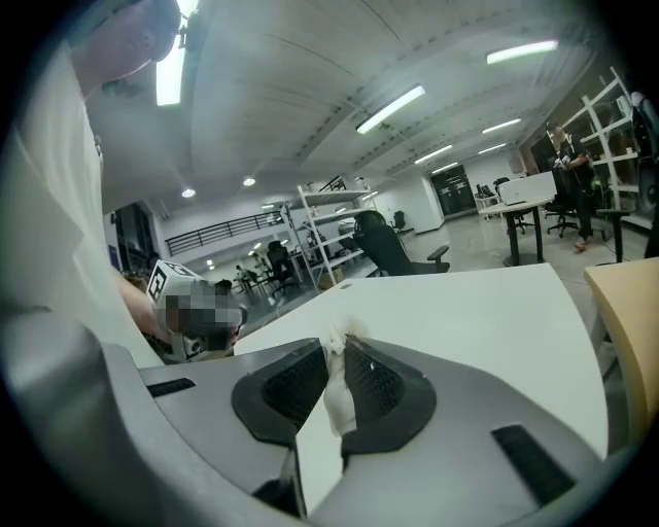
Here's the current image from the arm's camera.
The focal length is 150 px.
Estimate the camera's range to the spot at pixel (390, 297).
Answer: 0.454m.
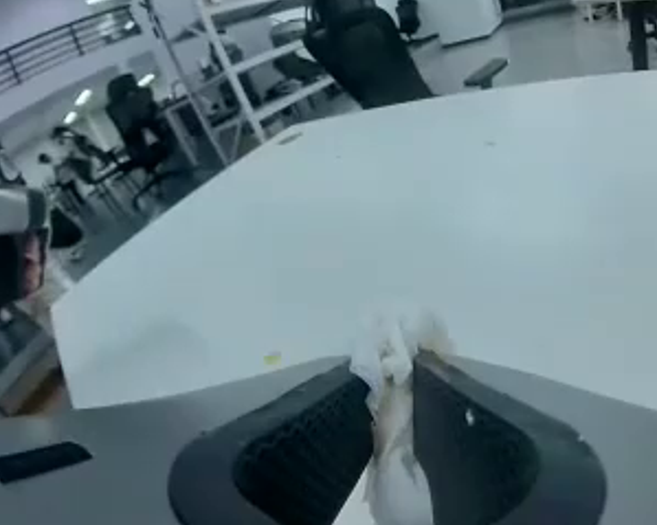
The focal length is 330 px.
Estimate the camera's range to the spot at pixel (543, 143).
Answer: 0.245m.
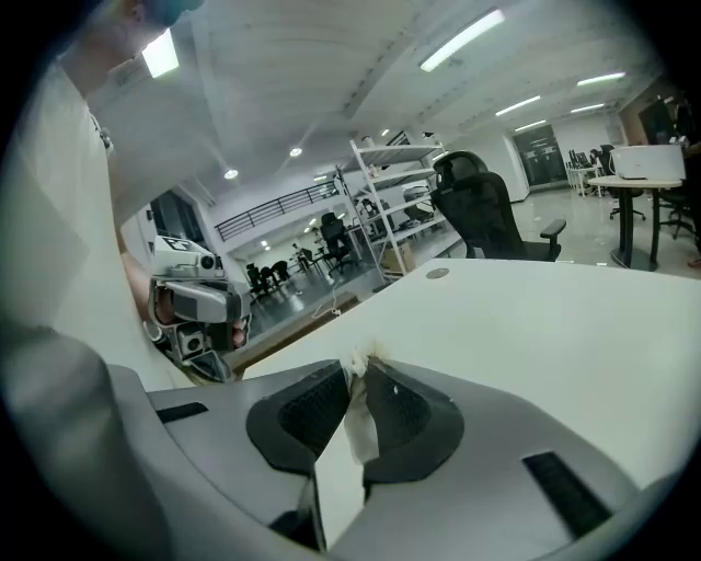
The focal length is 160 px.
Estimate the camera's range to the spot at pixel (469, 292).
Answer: 0.265m.
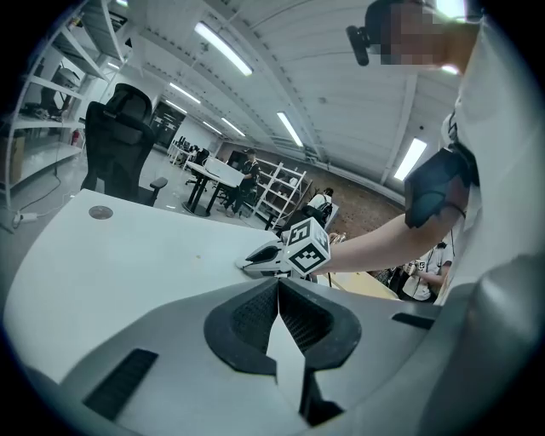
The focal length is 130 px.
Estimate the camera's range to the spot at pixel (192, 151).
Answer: 4.333m.
